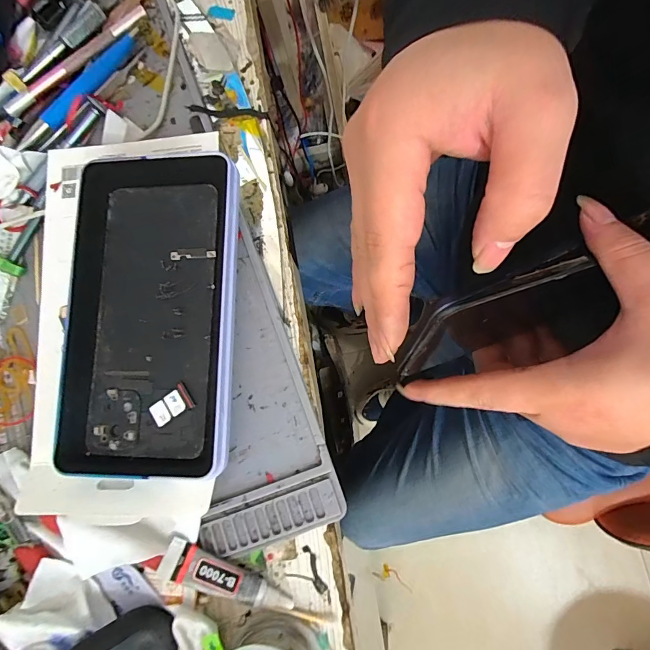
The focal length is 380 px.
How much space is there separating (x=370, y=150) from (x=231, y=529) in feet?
0.69

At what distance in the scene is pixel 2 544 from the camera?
0.768ft

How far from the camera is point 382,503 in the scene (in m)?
0.47

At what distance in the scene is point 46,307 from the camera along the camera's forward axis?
24.8cm

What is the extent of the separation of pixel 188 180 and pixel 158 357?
0.358 ft

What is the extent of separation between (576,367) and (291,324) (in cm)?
15.2

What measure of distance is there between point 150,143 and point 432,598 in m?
1.06

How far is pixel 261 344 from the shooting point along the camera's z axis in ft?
0.76

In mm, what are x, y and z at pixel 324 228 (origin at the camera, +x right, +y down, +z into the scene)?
(-1, -130, 511)

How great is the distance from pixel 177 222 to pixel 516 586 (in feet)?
3.42

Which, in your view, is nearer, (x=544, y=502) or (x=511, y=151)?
(x=511, y=151)

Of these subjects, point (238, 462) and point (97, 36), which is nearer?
point (238, 462)

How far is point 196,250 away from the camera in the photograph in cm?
22.6

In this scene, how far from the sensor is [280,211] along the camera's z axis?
0.25 m

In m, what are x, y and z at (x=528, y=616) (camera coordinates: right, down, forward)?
(0.445, 0.637, 0.832)

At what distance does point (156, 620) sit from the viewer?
0.688 ft

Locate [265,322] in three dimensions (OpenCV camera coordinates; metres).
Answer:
(-0.036, -0.001, 0.232)

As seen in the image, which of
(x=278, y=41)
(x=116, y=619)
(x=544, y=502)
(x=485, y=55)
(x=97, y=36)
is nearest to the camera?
(x=485, y=55)

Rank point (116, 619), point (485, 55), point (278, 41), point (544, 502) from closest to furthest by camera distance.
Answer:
point (485, 55)
point (116, 619)
point (544, 502)
point (278, 41)

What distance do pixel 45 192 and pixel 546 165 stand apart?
0.29 meters

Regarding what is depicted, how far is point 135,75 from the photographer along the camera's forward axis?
27.5 centimetres

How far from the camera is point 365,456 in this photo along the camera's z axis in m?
0.53
